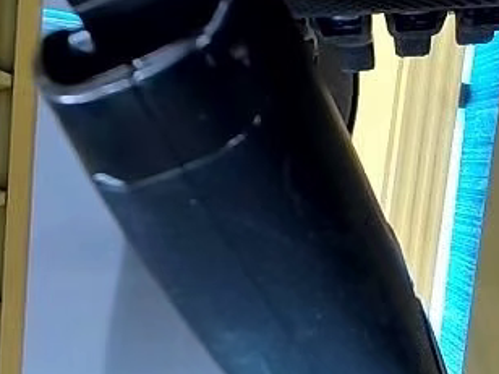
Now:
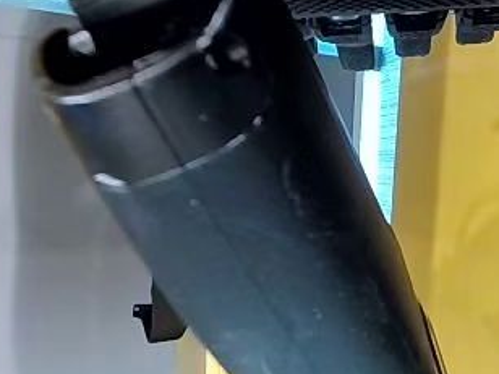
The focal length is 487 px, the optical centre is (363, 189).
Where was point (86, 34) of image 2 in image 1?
on the gripper
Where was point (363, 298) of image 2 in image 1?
on the gripper
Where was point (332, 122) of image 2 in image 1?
on the gripper
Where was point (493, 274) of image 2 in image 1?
out of view
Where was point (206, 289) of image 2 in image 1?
on the gripper
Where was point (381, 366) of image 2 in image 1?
on the gripper
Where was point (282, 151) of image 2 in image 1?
on the gripper
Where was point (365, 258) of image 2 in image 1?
on the gripper
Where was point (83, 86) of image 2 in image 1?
on the gripper
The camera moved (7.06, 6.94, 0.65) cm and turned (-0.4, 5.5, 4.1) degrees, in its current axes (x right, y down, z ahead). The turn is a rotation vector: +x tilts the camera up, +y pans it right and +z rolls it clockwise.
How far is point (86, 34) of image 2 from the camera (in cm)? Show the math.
Match in image 1: it moves with the camera, so can't triangulate
Depth by eye ≈ 5.7 cm
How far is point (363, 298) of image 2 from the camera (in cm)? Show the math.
Match in image 1: it moves with the camera, so can't triangulate
Depth by eye ≈ 7.3 cm
